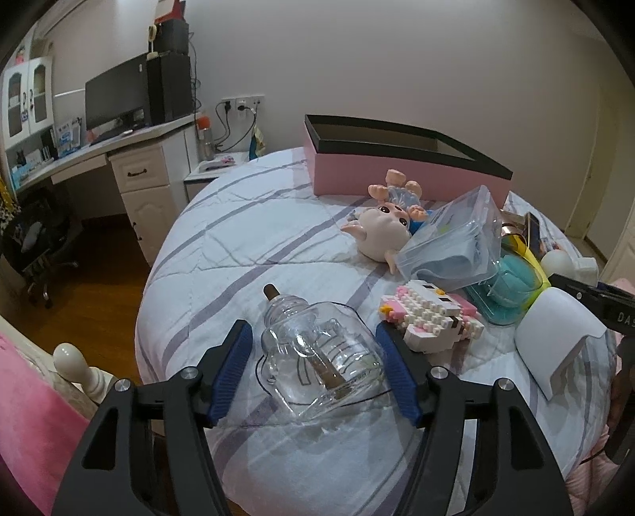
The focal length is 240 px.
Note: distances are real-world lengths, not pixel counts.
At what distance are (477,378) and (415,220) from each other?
4.40 inches

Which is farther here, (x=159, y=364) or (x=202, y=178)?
(x=202, y=178)

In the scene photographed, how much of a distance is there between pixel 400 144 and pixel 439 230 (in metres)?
0.360

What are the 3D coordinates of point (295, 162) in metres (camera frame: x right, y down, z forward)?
(-0.022, -0.140, 0.327)

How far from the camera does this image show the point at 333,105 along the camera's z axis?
1172 millimetres

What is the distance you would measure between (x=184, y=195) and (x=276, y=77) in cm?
79.7

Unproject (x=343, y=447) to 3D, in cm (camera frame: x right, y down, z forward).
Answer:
(1.3, 7.2, 7.4)

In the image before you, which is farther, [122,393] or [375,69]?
[375,69]

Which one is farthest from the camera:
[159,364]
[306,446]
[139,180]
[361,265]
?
[139,180]

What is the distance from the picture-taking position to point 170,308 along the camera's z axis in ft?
0.403

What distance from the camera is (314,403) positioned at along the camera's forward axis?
0.089 m

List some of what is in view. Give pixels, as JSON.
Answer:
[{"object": "clear glass bottle", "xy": [322, 353]}]

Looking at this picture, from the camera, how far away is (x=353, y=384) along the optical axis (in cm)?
9.4

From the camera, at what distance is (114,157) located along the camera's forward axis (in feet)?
2.405

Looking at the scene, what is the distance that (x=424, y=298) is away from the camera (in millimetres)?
103

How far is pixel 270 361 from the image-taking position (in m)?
0.102

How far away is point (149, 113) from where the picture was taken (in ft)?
2.641
